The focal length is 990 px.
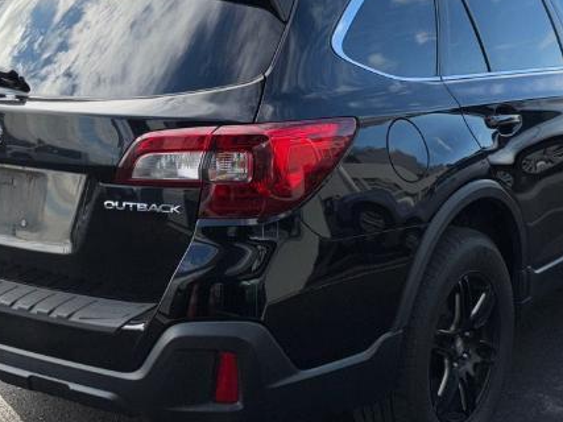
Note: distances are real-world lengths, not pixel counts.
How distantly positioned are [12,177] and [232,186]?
0.78m

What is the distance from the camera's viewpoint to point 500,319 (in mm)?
3575

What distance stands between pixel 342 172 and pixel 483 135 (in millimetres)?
790

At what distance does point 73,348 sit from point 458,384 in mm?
1371

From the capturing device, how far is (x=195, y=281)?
2.67 metres

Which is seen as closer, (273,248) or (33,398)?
(273,248)

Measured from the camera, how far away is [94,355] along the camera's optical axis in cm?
282

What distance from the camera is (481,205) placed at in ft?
11.4

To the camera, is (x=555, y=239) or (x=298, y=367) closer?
(x=298, y=367)

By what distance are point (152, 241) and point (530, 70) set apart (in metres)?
1.84

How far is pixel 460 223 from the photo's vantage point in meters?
3.43

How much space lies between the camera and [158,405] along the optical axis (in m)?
2.74

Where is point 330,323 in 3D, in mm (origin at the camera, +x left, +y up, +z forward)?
(-141, -321, 2854)

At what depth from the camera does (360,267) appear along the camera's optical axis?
290 centimetres

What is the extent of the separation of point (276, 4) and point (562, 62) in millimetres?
1682

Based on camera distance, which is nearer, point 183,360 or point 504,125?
point 183,360

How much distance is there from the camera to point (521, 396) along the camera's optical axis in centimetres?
397

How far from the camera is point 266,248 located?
268cm

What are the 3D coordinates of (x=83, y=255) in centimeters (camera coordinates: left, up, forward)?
(57, -12, 288)

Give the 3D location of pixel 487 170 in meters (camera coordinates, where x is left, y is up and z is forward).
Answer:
(-0.71, 0.14, 3.39)

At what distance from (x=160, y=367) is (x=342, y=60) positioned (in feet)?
3.44
